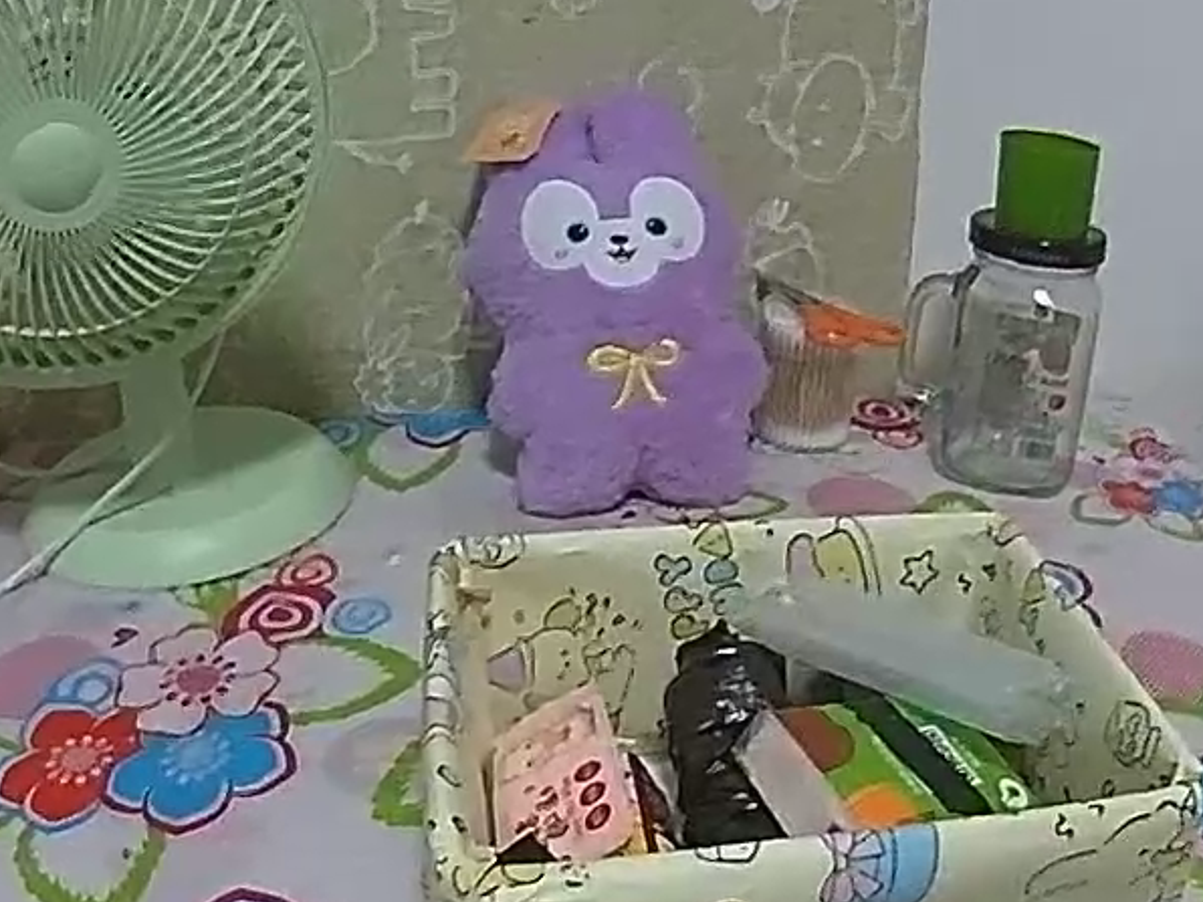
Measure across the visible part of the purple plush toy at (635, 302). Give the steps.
Actual span ~ 13.0 cm
Edge pixels: (496, 326), (749, 284)
Span in pixels = sqrt((749 - 496)**2 + (326 - 284)**2) = 256 px
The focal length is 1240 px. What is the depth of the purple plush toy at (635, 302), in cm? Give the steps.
Depth = focal length * actual span / span in pixels = 1240 * 13.0 / 256 = 63.0 cm
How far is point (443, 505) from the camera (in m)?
0.625
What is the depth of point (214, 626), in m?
0.530
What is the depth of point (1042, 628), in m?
0.373
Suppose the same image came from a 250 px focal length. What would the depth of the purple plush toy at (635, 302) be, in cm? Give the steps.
Depth = focal length * actual span / span in pixels = 250 * 13.0 / 256 = 12.7 cm
